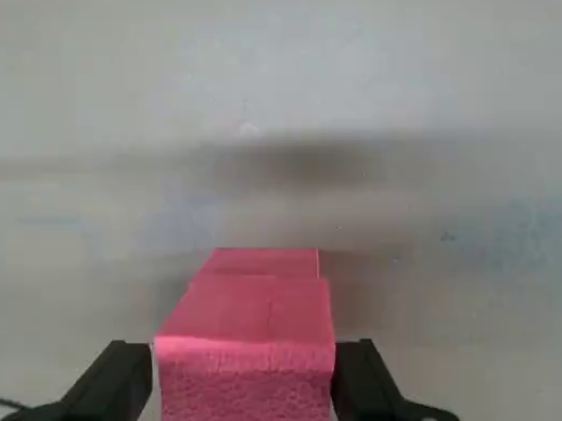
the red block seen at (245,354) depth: 4.7 inches
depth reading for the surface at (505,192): 9.4 inches
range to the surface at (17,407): 11.2 inches
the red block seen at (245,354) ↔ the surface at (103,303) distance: 7.1 inches
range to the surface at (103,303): 10.5 inches
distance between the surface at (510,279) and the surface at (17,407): 13.2 inches
